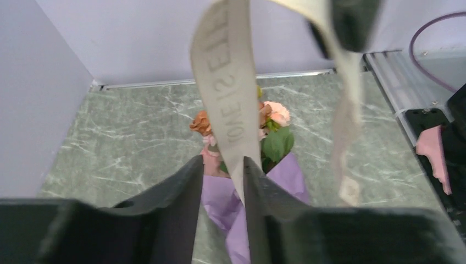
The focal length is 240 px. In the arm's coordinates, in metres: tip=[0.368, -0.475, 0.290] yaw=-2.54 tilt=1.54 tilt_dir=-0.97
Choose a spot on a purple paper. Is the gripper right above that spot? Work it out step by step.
Purple paper: pixel (220, 201)
Spot straight below the gripper: (250, 251)
Gap right in the image: about -0.039 m
Gap up in the image: about 0.060 m
Image right, in the arm's axes = (cos(yaw), sin(yaw)) = (cos(-2.54), sin(-2.54)) = (-0.824, -0.566)
Image up, in the arm's axes = (-sin(yaw), cos(yaw)) = (0.566, -0.824)
Move = gap right * image right + gap up * image up = -0.039 * (-0.824, -0.566) + 0.060 * (0.566, -0.824) = (0.066, -0.027) m
Goal = tip + move = (0.368, -0.475) + (0.066, -0.027) = (0.434, -0.502) m
Distance to move = sqrt(0.066^2 + (-0.027)^2) = 0.071 m
Lined up (within 0.02 m)? 0.071 >= 0.02, so no
